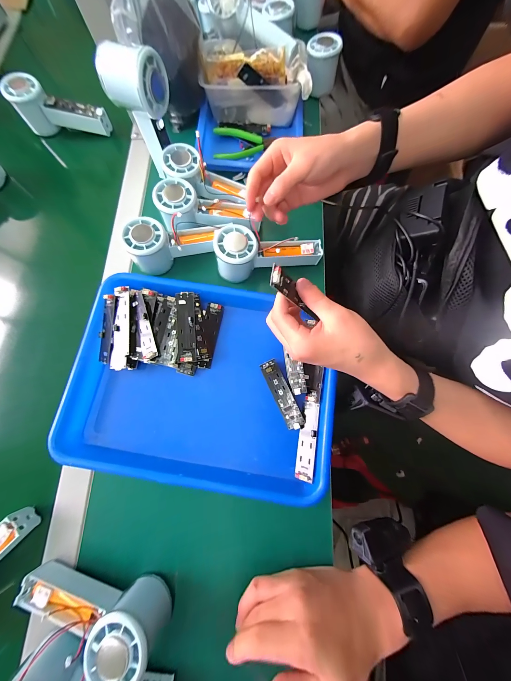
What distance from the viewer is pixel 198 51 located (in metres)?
0.340

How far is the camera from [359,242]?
413mm

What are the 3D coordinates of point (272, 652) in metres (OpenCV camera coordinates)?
(0.014, 0.262, 0.195)

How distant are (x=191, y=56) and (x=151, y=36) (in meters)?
0.064

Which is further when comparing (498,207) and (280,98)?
(280,98)

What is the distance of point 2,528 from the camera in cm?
25.9

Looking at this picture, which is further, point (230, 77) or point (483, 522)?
point (230, 77)

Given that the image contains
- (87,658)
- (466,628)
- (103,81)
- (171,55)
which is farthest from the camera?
(171,55)

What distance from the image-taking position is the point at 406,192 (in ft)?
1.334

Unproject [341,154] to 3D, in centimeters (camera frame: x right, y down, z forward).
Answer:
(9.3, -20.3, 25.4)

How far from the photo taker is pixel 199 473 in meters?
0.275

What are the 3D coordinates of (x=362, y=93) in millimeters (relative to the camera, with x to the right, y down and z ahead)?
(287, -664, 625)

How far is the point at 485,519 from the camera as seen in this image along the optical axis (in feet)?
0.816

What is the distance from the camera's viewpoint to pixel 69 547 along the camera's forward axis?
0.917 feet

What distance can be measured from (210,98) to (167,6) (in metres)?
0.095

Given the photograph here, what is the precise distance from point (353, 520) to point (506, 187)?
21.05 inches

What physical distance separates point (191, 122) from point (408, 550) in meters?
0.711

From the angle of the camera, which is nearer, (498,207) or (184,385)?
(498,207)

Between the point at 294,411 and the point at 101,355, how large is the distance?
268 millimetres

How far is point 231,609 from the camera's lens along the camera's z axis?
0.255m

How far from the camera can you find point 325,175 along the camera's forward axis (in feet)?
0.865

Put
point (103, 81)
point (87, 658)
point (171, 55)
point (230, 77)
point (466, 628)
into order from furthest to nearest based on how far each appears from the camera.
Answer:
point (230, 77) > point (171, 55) > point (103, 81) > point (466, 628) > point (87, 658)

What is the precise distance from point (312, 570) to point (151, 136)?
2.030 ft
